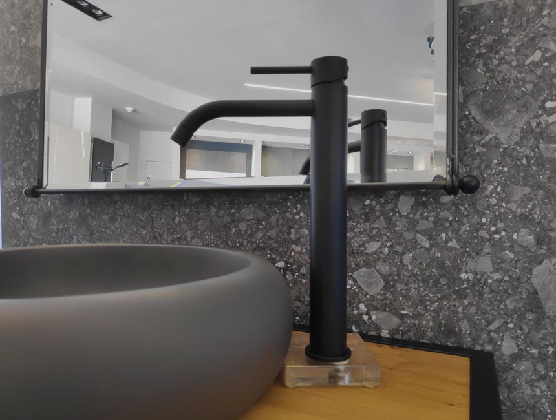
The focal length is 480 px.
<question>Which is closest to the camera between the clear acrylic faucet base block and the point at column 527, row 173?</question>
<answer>The clear acrylic faucet base block.</answer>
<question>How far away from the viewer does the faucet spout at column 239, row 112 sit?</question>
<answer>50.4 centimetres.</answer>
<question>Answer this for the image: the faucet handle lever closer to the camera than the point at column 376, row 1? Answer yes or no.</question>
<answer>Yes.</answer>
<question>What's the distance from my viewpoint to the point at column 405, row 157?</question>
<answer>62.9 centimetres.</answer>
